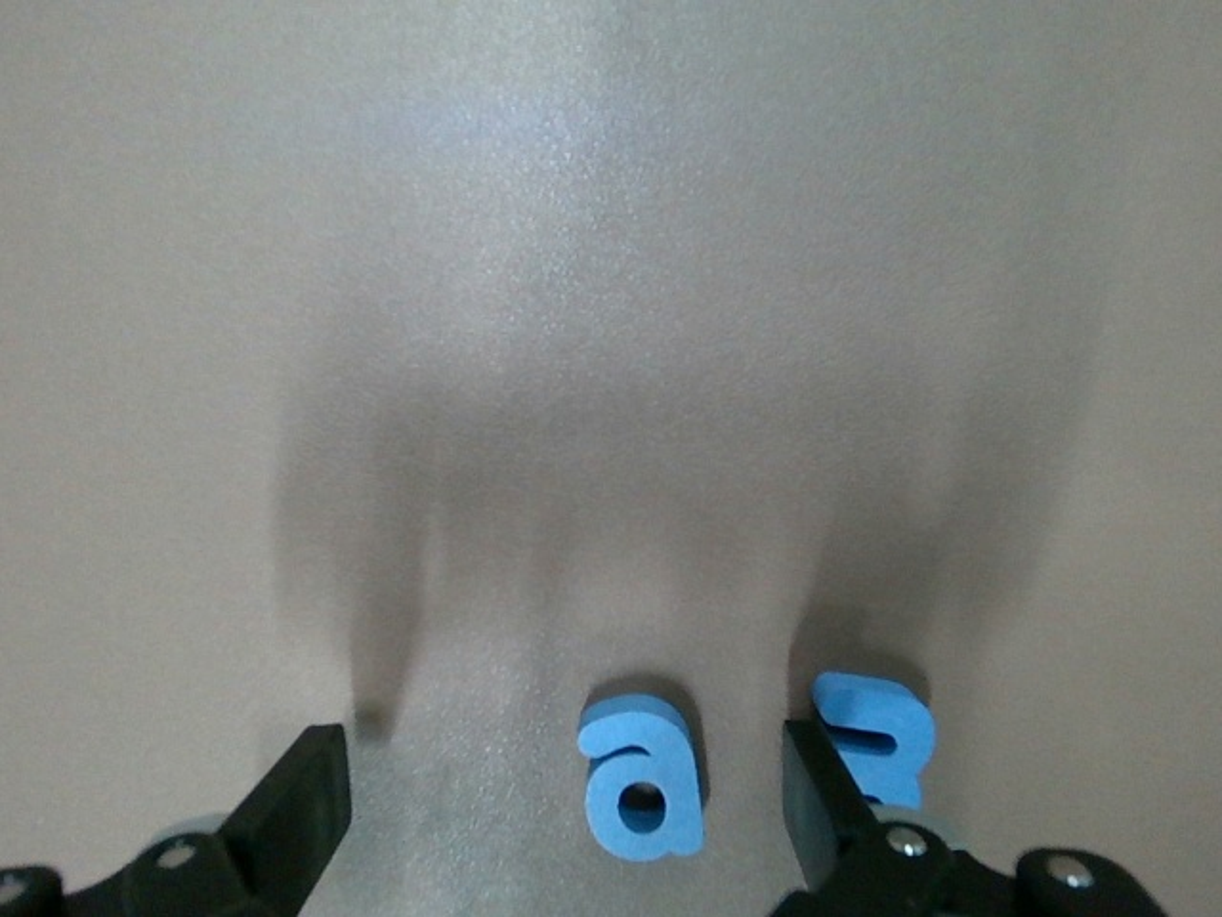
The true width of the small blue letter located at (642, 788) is 2.2 cm.
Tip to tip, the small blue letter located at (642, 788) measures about 3.2 cm.
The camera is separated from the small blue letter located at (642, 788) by 15.6 cm.
